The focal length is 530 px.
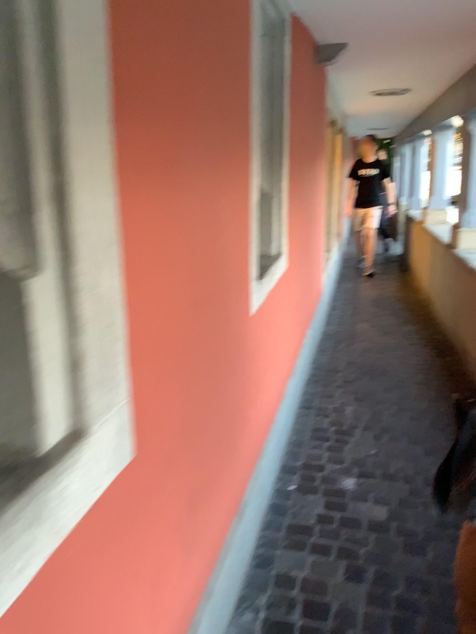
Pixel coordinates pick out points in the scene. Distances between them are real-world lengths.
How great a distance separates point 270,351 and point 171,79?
4.85ft

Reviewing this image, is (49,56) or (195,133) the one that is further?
(195,133)

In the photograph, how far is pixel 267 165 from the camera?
7.84 ft

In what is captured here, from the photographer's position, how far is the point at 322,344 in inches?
169

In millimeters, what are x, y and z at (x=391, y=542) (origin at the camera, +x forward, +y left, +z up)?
(1975, -580, -872)

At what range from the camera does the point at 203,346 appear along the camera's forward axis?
1307mm

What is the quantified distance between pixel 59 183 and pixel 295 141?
279 centimetres

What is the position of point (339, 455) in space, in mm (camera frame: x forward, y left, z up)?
(2607, -508, -721)

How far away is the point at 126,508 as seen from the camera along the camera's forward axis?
0.94m

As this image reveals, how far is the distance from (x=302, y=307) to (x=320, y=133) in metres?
1.17

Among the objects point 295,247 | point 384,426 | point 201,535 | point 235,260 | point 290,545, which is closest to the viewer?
point 201,535

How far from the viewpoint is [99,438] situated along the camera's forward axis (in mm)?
830

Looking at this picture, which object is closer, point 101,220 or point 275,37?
point 101,220

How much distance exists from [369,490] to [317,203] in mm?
2061

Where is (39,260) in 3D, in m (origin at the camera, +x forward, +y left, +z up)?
(0.69, 0.26, 0.07)

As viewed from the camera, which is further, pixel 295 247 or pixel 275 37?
pixel 295 247

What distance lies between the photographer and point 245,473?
6.23 feet

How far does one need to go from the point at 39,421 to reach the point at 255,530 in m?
1.50

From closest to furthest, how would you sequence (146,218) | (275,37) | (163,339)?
(146,218) < (163,339) < (275,37)

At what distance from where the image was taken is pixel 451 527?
2008mm

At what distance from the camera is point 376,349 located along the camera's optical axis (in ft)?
13.6

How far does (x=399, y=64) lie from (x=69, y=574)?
13.2ft

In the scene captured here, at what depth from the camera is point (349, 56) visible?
3.53 metres
